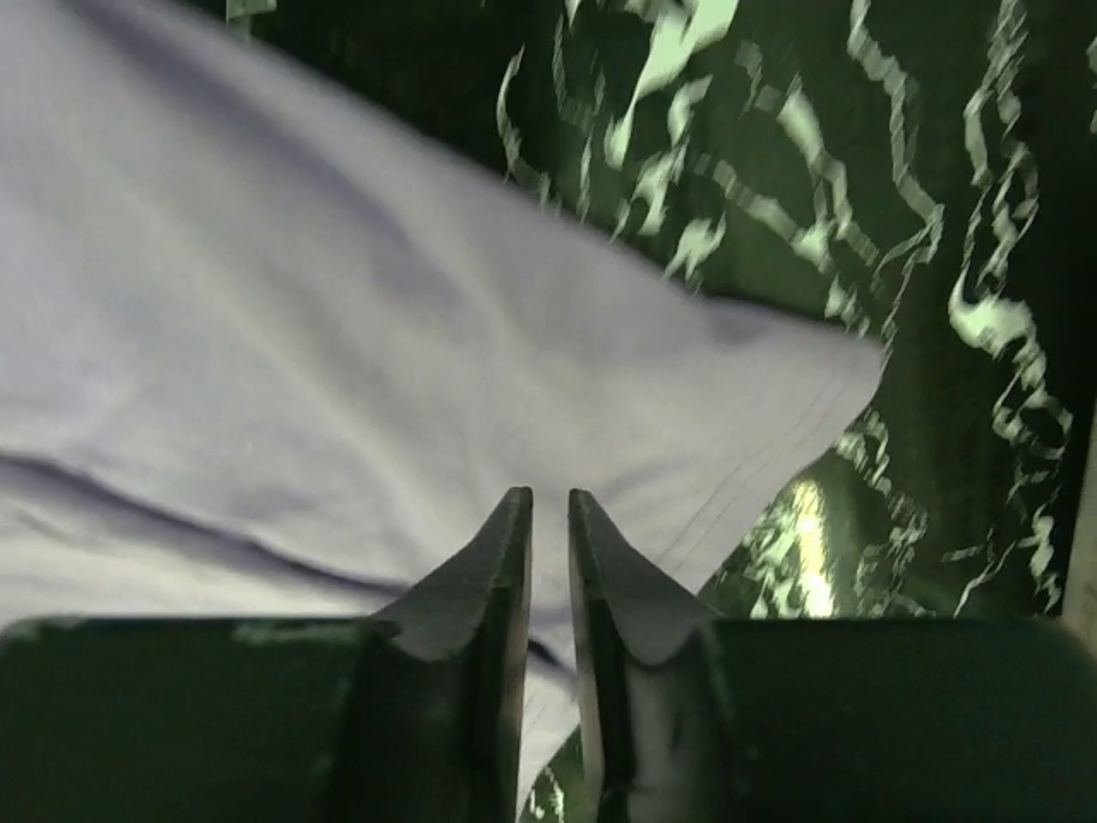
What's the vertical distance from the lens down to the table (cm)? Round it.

17 cm

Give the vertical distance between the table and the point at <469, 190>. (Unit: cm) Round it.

0 cm

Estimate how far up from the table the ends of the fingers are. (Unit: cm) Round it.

5 cm

